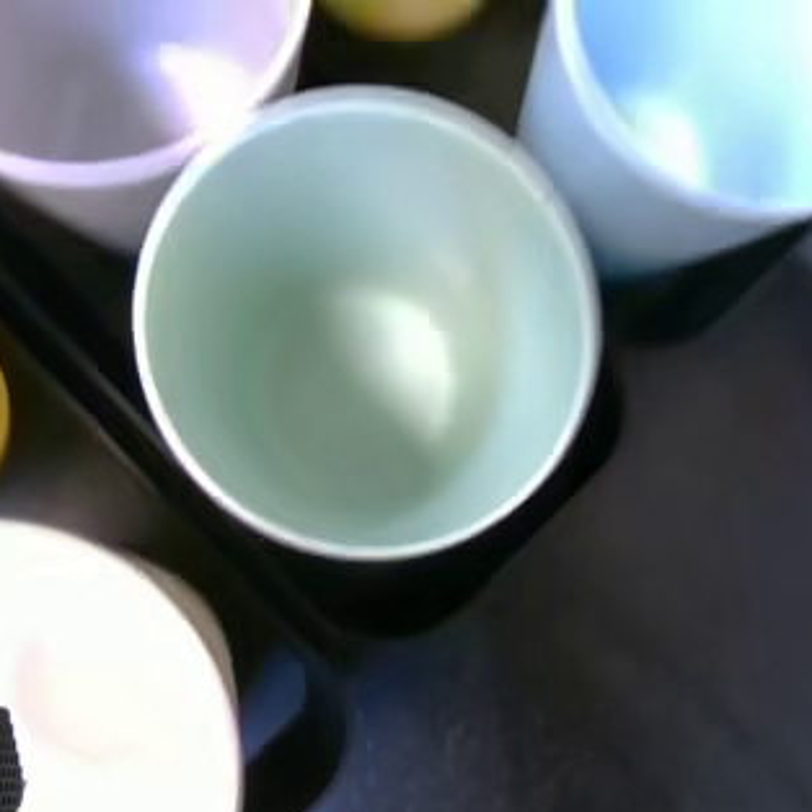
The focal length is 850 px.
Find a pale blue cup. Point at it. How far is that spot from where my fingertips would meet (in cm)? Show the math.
Where the fingertips would meet: at (428, 774), depth ≈ 9.7 cm
Pale blue cup: at (368, 321), depth ≈ 20.9 cm
Forward = object depth − fingertip depth = 20.9 − 9.7 = 11.2 cm
Right of the fingertips ≈ -1.4 cm
Down from the fingertips ≈ -7.2 cm
Total distance = √(forward² + right² + down²) = √(11.2² + (-1.4)² + (-7.2)²) = 13.4 cm
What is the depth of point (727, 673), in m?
0.230
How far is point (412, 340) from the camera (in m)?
0.211
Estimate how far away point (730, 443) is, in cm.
23.1
